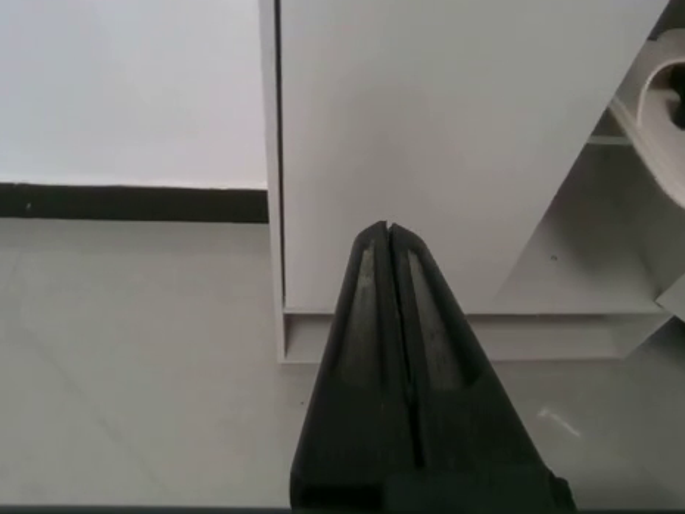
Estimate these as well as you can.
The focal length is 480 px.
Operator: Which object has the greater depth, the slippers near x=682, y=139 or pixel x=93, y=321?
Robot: Pixel x=93, y=321 is further.
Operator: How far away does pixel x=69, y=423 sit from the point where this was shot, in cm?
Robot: Close to 65.0 cm.
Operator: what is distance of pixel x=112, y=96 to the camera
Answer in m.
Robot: Estimated at 0.674 m.
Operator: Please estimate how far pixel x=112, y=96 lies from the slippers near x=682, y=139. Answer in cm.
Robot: ~69.2 cm
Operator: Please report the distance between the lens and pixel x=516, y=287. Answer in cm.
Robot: Roughly 65.8 cm from the viewpoint.
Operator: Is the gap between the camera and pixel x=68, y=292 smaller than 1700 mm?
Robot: yes
